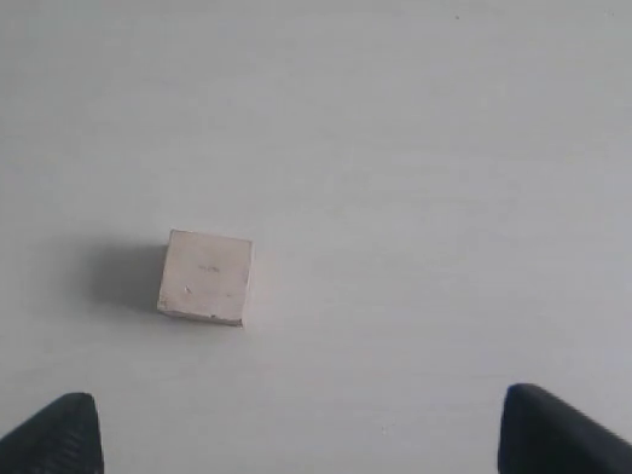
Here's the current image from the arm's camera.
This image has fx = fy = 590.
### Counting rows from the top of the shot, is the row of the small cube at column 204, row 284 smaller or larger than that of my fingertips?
The row number is smaller for the small cube at column 204, row 284.

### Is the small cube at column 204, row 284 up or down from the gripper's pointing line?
Shift down.

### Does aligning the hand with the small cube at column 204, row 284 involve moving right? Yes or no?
No

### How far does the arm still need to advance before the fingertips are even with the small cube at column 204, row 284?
About 15.9 centimetres along the axis.

